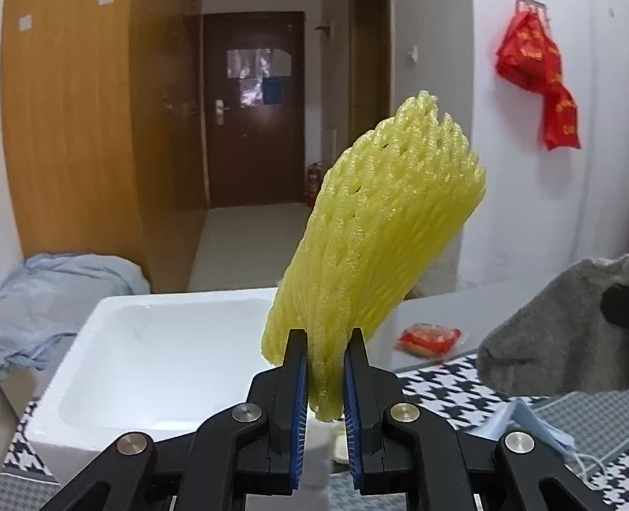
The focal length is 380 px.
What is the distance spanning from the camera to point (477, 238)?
1.493 m

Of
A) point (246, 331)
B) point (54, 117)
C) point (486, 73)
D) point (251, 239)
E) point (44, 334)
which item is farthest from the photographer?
point (251, 239)

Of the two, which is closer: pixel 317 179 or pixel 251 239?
pixel 251 239

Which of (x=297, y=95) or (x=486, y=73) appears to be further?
(x=297, y=95)

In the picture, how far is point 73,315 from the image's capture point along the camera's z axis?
3.212 ft

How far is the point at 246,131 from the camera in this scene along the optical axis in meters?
3.642

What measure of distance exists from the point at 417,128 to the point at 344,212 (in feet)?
0.116

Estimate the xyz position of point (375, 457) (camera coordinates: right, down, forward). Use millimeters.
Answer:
(12, 42, 70)

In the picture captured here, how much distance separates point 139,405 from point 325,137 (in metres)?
3.544

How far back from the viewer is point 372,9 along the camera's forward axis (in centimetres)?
234.3

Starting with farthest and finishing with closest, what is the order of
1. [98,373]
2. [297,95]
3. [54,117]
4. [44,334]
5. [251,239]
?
[297,95] → [251,239] → [54,117] → [44,334] → [98,373]

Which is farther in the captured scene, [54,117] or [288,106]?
[288,106]

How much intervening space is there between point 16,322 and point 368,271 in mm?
1285

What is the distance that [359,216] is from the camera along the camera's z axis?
10.1 cm

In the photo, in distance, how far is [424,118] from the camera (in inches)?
4.26

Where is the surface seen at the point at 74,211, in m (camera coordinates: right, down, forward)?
(-0.932, -0.162, 1.231)

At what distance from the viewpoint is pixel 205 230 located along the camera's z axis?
10.567ft

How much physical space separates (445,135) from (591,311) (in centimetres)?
12.9

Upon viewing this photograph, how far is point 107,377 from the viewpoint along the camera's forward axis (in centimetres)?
25.1

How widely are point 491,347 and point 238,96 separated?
3.773m

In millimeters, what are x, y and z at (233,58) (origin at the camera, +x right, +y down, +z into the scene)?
(-828, -1966, 3330)

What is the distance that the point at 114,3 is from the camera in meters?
0.968

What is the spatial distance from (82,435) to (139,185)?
4.278ft
